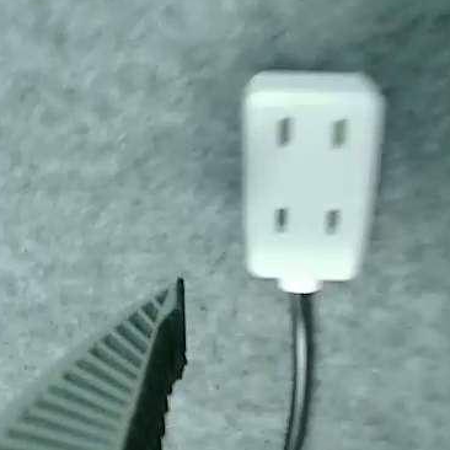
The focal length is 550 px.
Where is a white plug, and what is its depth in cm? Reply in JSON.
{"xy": [314, 126], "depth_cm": 12.2}
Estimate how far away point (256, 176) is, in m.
0.128
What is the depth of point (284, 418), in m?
0.170
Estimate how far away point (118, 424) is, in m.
0.083
